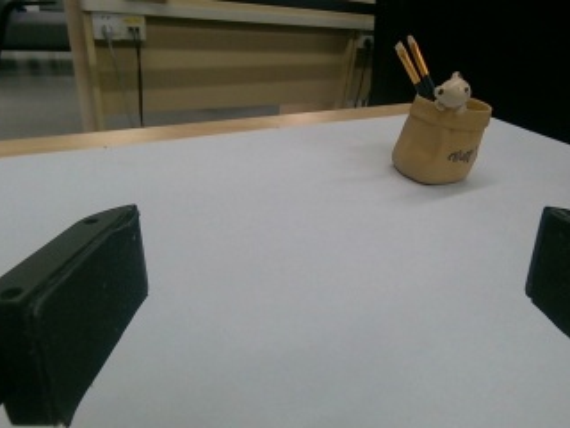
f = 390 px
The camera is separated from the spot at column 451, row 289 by 250mm.
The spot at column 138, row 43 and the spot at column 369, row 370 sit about 1532mm from each other.
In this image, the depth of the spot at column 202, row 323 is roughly 206mm.
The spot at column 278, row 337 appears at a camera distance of 203mm.
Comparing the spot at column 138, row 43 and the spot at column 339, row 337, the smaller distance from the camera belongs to the spot at column 339, row 337.
